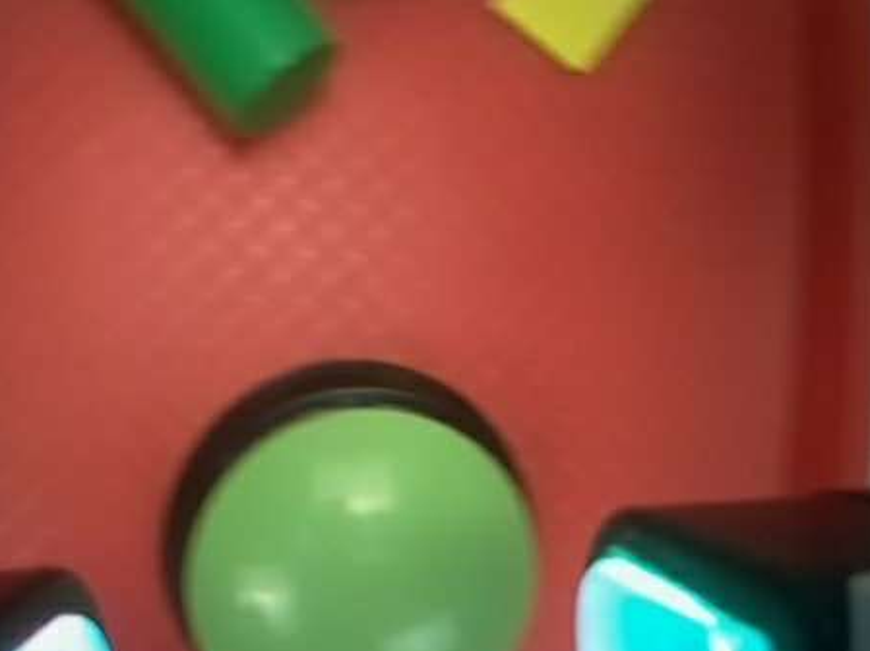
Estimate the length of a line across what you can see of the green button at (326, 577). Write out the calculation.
Physical span ~ 7.4 cm
Endpoints: (183, 577), (535, 577)
Span in the image = 535 - 183 = 352 px
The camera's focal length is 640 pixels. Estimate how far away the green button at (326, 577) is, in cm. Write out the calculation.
Depth = focal length * physical span / span in the image = 640 * 7.4 / 352 = 13.5 cm
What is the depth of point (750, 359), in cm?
17.7
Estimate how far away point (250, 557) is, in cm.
12.6
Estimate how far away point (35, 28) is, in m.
0.148
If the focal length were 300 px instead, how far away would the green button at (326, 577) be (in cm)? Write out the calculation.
Depth = focal length * physical span / span in the image = 300 * 7.4 / 352 = 6.3 cm
